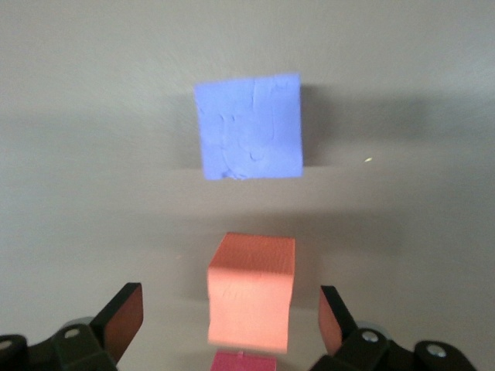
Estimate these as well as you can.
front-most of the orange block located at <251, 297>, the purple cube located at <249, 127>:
the purple cube
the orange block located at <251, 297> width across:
6.0 cm
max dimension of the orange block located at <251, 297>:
8.6 cm
